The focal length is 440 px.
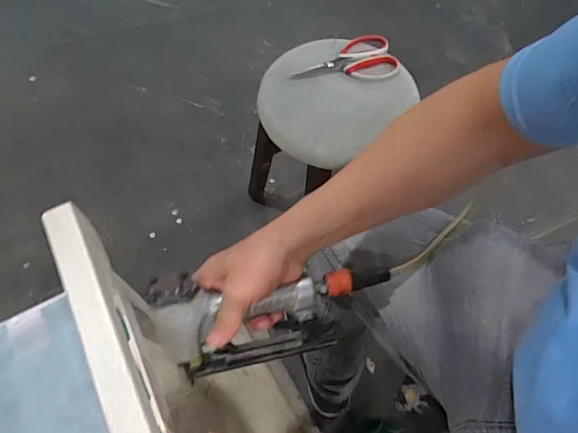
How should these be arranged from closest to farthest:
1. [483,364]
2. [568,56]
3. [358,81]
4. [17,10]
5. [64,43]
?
[568,56] < [483,364] < [358,81] < [64,43] < [17,10]

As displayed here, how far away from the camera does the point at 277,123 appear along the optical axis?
2.328 feet

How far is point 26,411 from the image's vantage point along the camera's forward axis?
528mm

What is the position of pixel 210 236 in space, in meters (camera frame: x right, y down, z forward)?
(-0.200, 0.050, 1.113)

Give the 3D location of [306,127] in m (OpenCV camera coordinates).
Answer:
(0.028, -0.145, 0.710)

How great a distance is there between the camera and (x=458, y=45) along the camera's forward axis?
5.306 feet

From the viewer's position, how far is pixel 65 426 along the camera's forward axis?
0.526 metres

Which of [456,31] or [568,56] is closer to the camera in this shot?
[568,56]

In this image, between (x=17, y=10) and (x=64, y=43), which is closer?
(x=64, y=43)

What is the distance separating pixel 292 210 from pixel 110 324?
7.68 inches

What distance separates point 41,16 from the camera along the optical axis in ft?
4.955

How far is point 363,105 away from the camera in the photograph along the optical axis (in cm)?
73.2

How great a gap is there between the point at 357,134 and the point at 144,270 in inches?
24.75

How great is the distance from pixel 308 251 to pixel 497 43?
1558mm

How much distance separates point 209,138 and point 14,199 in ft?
1.723

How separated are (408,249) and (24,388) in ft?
1.642

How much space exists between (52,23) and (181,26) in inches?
18.53

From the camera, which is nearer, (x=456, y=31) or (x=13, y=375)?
(x=13, y=375)

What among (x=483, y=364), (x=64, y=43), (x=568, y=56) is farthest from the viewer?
(x=64, y=43)

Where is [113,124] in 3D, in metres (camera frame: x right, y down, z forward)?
(-0.474, -0.249, 1.182)

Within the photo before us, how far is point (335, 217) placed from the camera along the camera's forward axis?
42.7 cm

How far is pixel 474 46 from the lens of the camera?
63.88 inches

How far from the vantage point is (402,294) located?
1.681ft
